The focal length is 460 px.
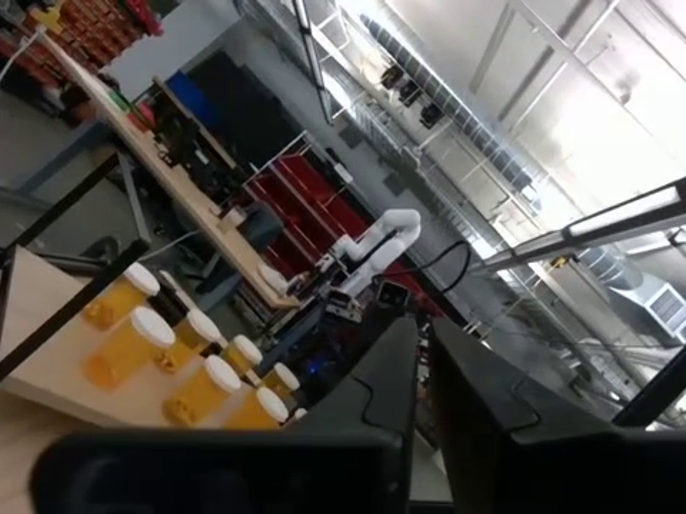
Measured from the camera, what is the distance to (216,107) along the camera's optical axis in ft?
13.65

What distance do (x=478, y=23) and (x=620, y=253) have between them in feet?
7.66

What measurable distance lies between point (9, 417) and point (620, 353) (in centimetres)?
494.1

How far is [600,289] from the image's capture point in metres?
4.12

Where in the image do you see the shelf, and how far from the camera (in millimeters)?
[45, 336], 355 millimeters

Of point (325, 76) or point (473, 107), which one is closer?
point (473, 107)

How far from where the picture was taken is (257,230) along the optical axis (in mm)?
2990

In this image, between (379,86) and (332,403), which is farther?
(379,86)

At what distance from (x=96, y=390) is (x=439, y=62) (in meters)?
3.74

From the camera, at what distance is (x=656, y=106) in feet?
8.01

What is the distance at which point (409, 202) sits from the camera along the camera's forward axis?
4.46 meters

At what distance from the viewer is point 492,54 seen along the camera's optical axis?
3.17 meters

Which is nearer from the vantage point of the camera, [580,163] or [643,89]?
[643,89]

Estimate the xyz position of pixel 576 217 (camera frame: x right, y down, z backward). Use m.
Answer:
(1.830, -0.309, -3.472)

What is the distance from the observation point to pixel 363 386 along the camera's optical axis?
7.0 cm

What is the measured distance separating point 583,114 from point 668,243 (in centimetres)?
149.4

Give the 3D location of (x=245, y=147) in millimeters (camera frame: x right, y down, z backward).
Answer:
(-856, -967, -4190)

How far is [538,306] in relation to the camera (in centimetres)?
443.9
